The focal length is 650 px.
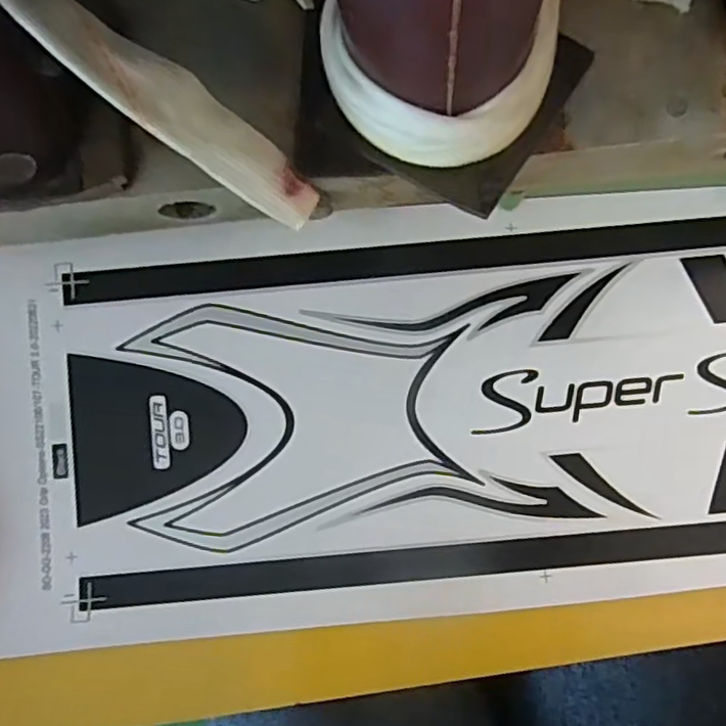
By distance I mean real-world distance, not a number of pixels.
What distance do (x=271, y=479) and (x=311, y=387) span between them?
0.098ft

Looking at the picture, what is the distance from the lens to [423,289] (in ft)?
0.664

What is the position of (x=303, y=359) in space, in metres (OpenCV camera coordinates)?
(-0.017, -0.001, 0.202)

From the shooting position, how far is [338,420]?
7.84 inches

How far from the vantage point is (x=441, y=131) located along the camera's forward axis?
0.473ft

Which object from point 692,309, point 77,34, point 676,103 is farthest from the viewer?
point 692,309

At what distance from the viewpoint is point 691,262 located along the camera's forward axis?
194mm

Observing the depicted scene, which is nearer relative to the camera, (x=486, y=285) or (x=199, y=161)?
(x=199, y=161)

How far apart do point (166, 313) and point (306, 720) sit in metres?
0.317

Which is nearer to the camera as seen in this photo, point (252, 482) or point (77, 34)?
point (77, 34)

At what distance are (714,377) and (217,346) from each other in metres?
0.153

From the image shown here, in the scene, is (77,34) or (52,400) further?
(52,400)

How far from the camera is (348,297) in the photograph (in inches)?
8.05

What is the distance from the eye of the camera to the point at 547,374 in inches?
7.63

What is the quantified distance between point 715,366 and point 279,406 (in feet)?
0.442

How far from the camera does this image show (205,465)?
0.659 feet

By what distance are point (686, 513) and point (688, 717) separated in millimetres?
255

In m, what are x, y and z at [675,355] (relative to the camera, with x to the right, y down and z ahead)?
(0.097, -0.003, 0.190)

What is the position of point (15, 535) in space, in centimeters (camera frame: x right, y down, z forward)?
(-10.0, 5.1, 20.3)

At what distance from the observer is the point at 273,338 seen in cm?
20.4

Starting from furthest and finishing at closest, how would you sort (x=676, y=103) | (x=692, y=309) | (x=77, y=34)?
(x=692, y=309) → (x=676, y=103) → (x=77, y=34)

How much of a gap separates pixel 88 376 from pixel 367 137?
112 mm

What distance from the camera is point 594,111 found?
0.527ft
